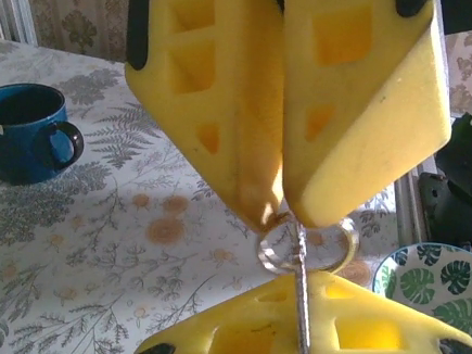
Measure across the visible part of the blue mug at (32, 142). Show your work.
True span ≈ 11.7 cm
Edges: (8, 84), (47, 179)
Span in pixels = √((47 − 8)² + (179 − 84)²) = 103 px
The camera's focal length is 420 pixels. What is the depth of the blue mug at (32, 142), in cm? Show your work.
Depth = focal length × true span / span in pixels = 420 × 11.7 / 103 = 47.7 cm
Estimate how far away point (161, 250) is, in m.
0.429
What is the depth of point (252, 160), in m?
0.076
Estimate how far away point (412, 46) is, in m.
0.065
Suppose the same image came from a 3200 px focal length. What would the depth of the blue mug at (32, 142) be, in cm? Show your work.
Depth = focal length × true span / span in pixels = 3200 × 11.7 / 103 = 363.5 cm
